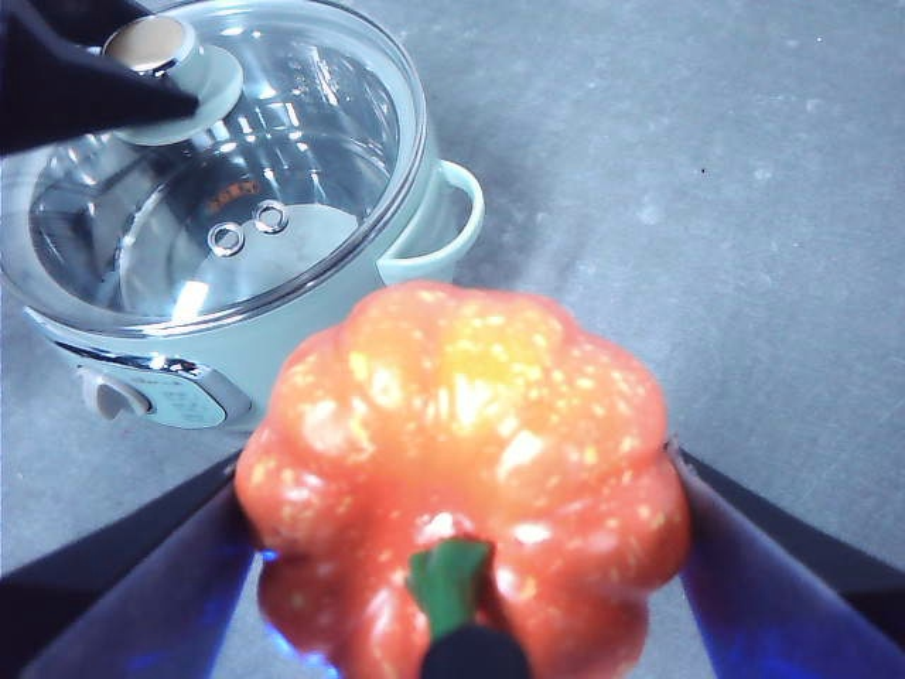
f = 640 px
(1) From this vantage point, how far off is the lid at (284, 170)?
Solution: 45.8 cm.
(2) Find the gripper-frame vertical offset from the pointing axis to the lid at (284, 170).
Solution: Up: 1.8 cm.
(3) left/right distance from the fingertips to the lid at (284, 170)
Solution: Left: 12.7 cm.
(4) At what distance from the camera does the orange pumpkin at (460, 467) appear?
Solution: 8.9 cm.
